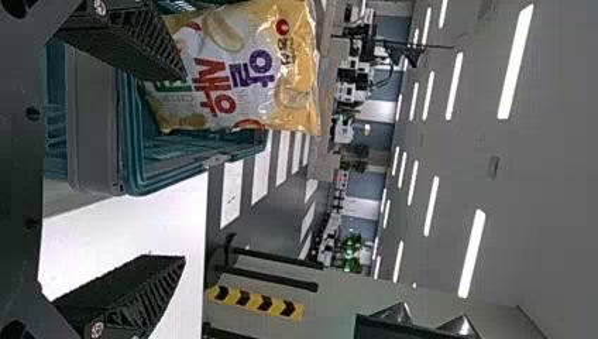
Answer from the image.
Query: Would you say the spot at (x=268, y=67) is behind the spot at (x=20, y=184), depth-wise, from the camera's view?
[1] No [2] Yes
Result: 2
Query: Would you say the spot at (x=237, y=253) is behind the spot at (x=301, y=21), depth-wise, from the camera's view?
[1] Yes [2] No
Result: 1
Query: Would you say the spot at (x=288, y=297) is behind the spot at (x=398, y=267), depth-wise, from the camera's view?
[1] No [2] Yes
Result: 1
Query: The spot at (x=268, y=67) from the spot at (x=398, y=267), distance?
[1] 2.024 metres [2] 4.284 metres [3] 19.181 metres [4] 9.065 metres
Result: 4
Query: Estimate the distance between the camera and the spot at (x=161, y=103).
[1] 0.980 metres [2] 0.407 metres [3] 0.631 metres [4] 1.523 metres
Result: 2
